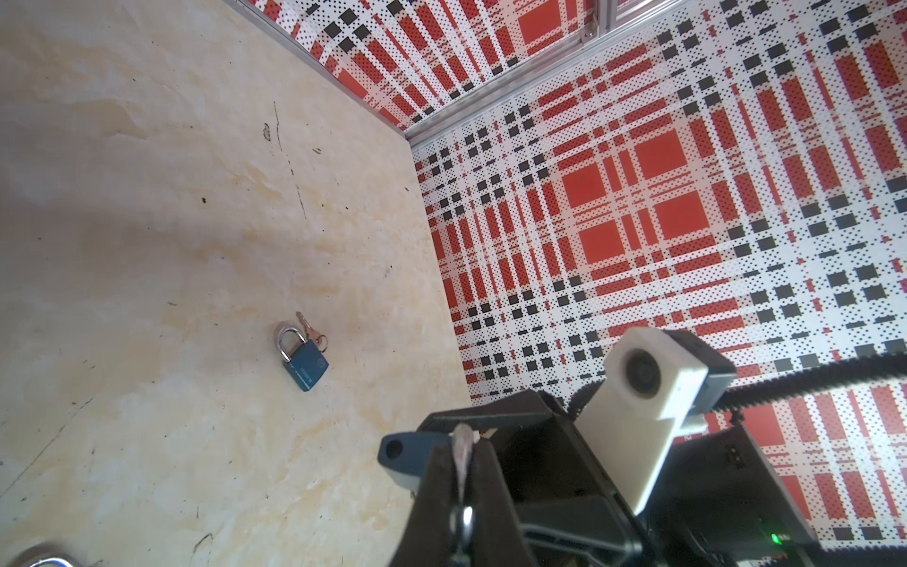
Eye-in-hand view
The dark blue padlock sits 13 inches from the camera.
